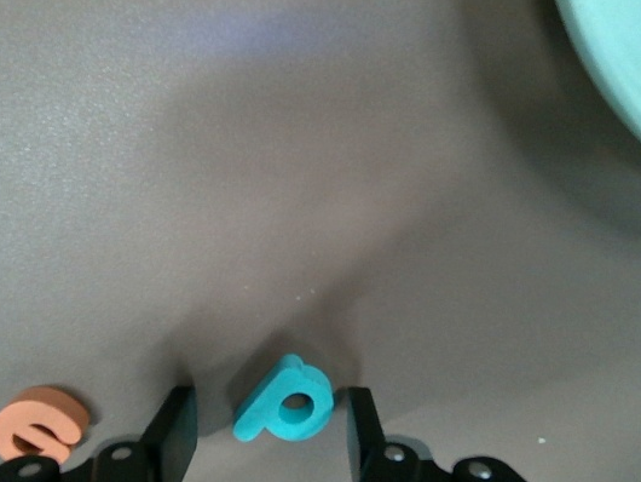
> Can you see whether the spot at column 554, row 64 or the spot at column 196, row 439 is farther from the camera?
spot at column 196, row 439
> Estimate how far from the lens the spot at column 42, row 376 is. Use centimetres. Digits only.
14.6
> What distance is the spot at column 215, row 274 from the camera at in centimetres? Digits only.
14.3
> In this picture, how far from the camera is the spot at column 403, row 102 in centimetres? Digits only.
13.5
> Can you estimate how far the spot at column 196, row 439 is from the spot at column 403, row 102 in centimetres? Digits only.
12.8
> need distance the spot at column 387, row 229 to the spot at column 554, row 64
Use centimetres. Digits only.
6.7
